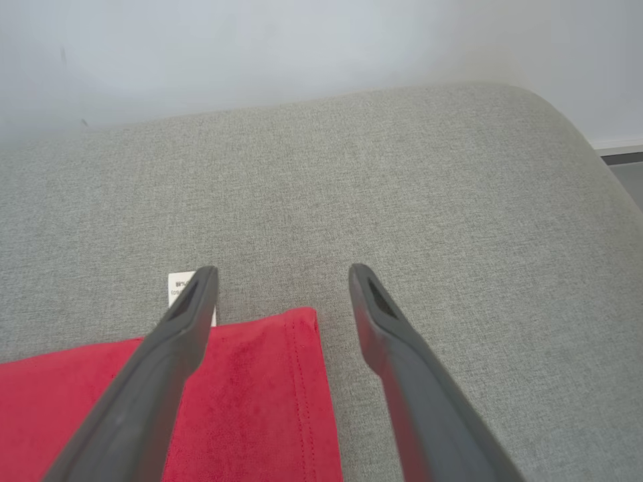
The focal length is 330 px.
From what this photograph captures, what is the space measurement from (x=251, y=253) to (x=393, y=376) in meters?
0.148

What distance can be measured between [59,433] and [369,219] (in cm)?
21.2

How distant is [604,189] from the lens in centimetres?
26.6

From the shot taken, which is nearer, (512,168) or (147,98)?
(512,168)

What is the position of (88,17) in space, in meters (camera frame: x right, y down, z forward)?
(-0.237, -0.229, 0.322)

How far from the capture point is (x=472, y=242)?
222 millimetres

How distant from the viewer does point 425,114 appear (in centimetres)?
29.6

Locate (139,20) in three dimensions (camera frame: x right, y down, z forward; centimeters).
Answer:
(-18.8, -22.9, 33.6)

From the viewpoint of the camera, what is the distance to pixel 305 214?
0.225 meters

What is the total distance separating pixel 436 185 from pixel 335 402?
0.165 metres

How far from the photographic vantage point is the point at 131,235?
0.687 ft

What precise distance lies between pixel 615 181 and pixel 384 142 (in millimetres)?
188

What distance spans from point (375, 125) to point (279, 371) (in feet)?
0.697

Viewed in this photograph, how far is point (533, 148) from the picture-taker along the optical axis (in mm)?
280

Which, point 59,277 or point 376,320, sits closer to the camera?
point 376,320

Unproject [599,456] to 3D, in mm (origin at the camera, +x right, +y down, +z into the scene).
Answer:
(143, 111, 164)

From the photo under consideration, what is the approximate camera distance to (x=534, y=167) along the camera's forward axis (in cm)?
26.7

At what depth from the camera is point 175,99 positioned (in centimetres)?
41.2

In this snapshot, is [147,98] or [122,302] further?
[147,98]

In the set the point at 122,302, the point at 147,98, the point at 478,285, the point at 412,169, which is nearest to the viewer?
the point at 122,302

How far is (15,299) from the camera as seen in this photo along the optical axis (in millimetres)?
181

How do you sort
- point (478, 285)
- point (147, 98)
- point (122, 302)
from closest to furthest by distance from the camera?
point (122, 302) → point (478, 285) → point (147, 98)

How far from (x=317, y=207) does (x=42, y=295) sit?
0.600 ft
